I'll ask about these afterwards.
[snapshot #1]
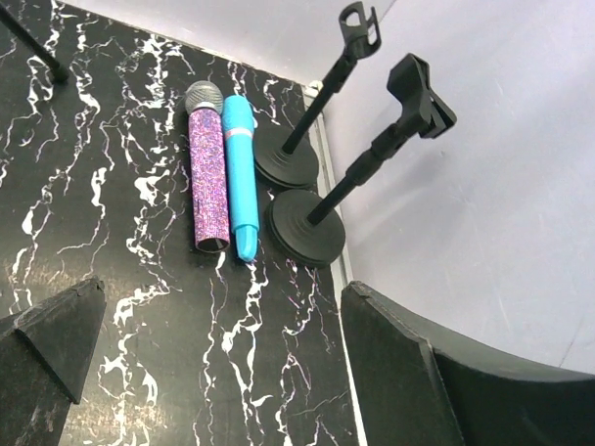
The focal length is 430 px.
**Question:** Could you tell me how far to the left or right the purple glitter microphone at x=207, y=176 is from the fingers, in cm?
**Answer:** left: 2.7 cm

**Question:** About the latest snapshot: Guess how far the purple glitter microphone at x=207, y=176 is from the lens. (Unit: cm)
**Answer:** 48.3 cm

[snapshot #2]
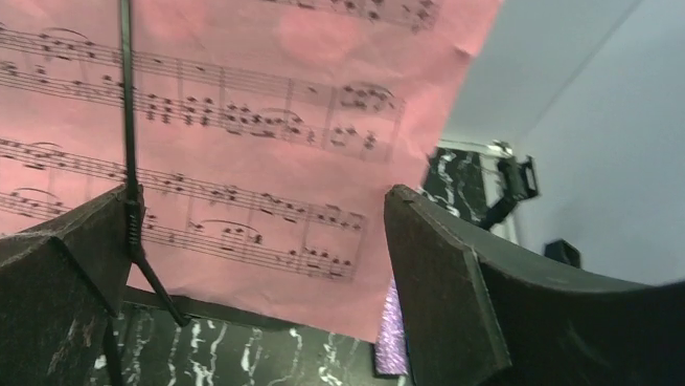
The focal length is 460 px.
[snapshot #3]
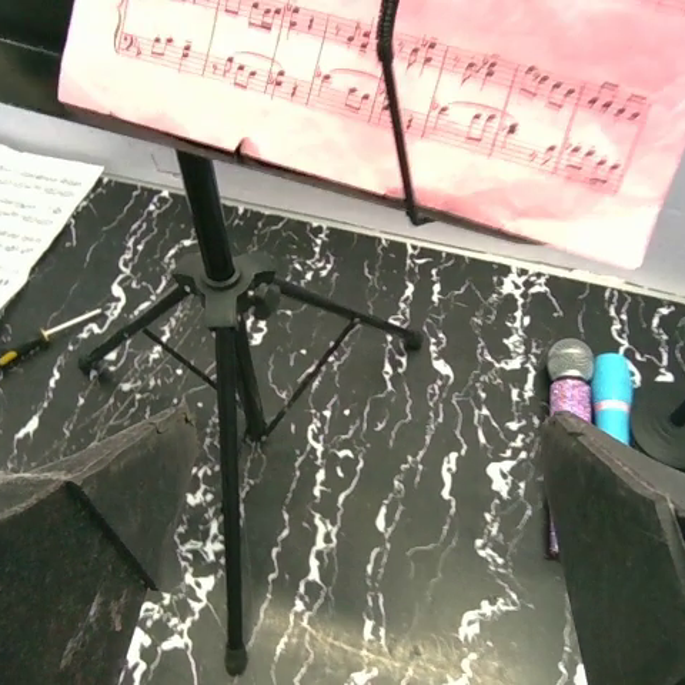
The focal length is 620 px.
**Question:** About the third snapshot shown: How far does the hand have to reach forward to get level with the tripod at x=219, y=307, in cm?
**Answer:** 20.4 cm

